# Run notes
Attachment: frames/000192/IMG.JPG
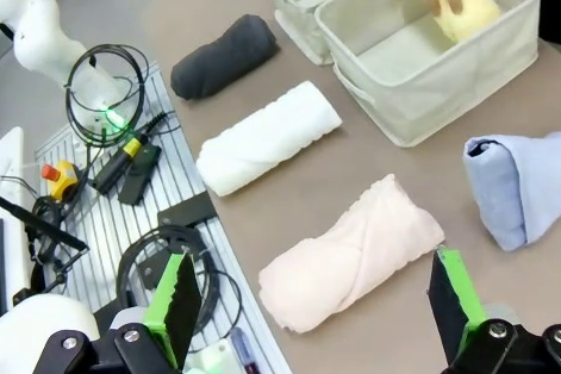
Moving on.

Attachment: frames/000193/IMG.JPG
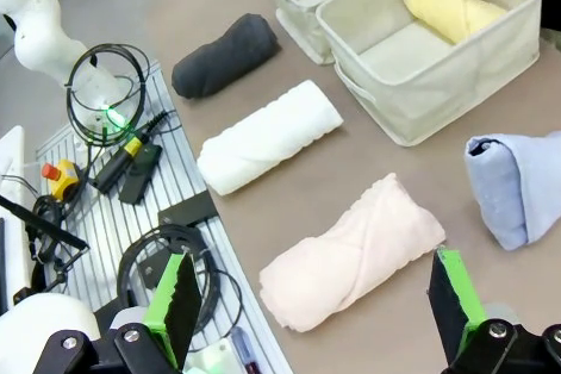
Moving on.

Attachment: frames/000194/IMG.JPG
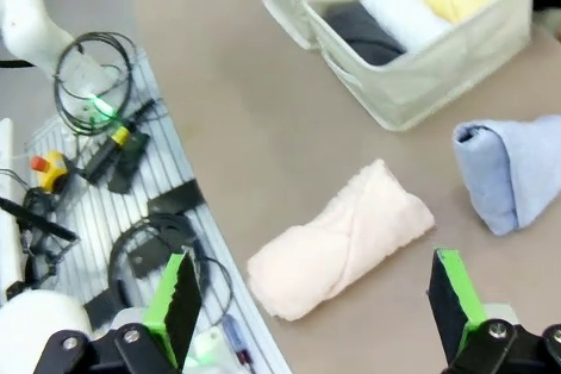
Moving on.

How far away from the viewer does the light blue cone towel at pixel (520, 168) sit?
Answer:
397 mm.
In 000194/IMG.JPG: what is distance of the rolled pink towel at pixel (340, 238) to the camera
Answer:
469 mm.
